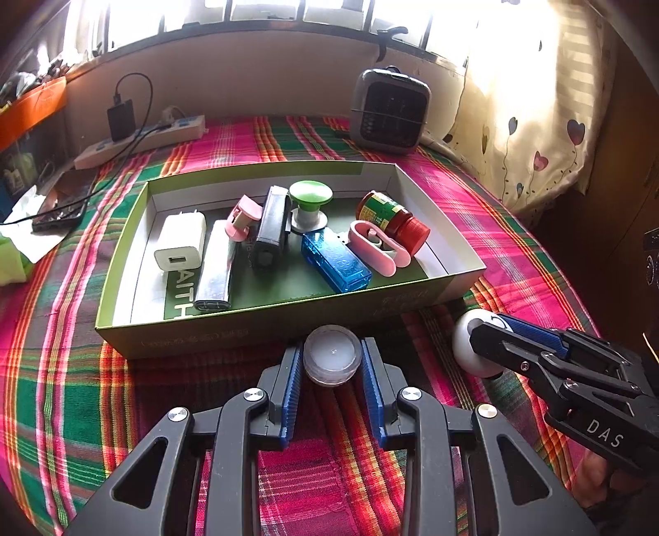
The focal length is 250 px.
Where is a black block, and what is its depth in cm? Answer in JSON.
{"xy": [270, 231], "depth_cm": 15.4}
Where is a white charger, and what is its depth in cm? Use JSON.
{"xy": [181, 243], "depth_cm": 14.3}
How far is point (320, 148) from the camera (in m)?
0.332
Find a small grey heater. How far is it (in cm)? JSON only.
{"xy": [389, 111], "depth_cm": 30.9}
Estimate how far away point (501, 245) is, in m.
0.247
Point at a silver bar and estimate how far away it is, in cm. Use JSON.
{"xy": [216, 268], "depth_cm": 14.9}
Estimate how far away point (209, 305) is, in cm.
13.3
